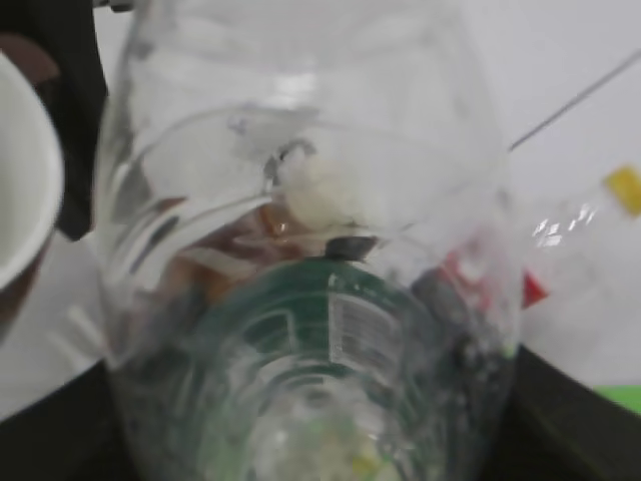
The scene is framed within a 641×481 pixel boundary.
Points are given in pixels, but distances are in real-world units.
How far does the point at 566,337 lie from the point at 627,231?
0.090 m

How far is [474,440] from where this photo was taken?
9.0 centimetres

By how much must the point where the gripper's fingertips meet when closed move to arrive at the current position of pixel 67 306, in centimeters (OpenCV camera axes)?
(-13.7, 2.0, 14.7)

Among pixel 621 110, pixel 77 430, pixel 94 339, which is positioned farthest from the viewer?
pixel 621 110

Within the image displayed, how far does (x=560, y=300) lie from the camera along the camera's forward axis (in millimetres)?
379

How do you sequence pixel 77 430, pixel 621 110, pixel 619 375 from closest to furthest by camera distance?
pixel 77 430
pixel 619 375
pixel 621 110

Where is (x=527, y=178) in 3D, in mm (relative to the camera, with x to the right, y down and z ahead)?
(163, -34, 393)

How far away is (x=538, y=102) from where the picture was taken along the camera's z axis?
1.328ft

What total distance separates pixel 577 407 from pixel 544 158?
362 mm

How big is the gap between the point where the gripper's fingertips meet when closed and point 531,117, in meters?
0.348

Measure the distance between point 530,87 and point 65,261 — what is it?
367mm

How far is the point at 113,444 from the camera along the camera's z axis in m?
0.069

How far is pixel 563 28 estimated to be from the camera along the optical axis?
411 millimetres

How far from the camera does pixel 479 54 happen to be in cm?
41.7

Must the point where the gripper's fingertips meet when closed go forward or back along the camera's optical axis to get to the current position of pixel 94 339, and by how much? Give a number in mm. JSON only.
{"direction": "forward", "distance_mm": 145}

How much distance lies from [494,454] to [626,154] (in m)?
0.379

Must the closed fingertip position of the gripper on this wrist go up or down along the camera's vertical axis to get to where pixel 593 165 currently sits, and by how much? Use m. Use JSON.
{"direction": "up", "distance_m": 0.069}

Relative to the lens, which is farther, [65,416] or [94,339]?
[94,339]

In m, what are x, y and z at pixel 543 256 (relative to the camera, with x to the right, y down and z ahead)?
(0.146, 0.022, 0.327)

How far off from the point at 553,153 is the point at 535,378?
359mm

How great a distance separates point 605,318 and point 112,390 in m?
0.371

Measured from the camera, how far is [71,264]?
0.284 meters

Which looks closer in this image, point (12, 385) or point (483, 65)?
point (12, 385)

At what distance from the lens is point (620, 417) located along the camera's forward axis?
67mm

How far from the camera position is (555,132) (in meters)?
0.398

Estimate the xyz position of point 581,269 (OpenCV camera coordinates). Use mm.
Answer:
(198, 36, 379)

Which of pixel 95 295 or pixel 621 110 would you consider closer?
pixel 95 295
